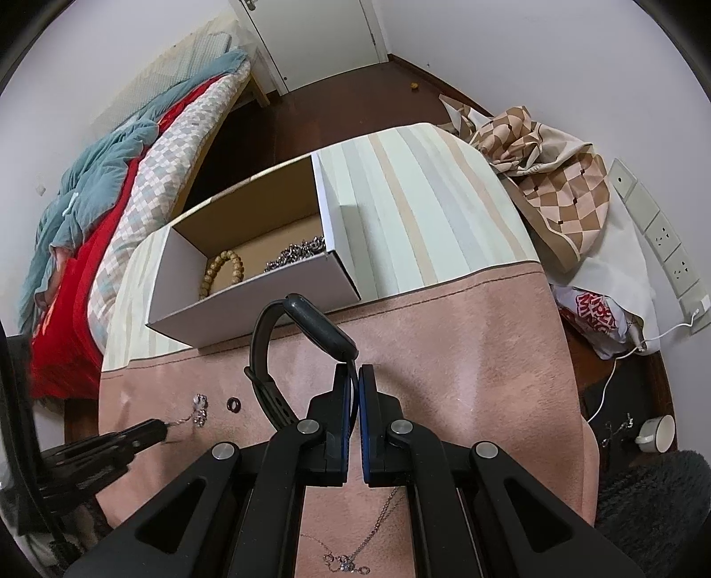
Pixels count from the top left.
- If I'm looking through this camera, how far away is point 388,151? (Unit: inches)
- 11.4 inches
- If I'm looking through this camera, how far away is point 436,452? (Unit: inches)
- 2.6 inches
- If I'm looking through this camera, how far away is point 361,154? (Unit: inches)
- 11.9 inches
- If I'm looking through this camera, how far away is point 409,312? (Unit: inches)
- 8.0 inches
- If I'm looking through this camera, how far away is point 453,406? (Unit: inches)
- 6.6 inches
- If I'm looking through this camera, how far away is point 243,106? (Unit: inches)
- 66.5 inches
